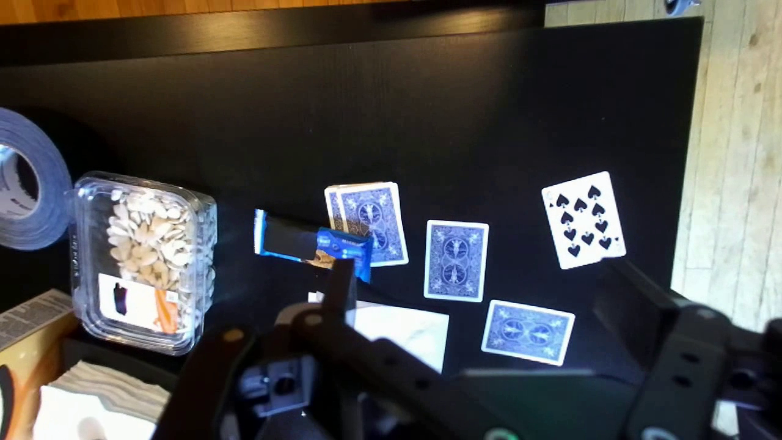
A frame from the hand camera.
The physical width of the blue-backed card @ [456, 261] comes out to 6 centimetres.
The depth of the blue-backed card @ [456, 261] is 48 centimetres.
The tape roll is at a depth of 48 centimetres.
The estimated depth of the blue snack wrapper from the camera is 48 centimetres.
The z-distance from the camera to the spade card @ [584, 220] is 45 centimetres.
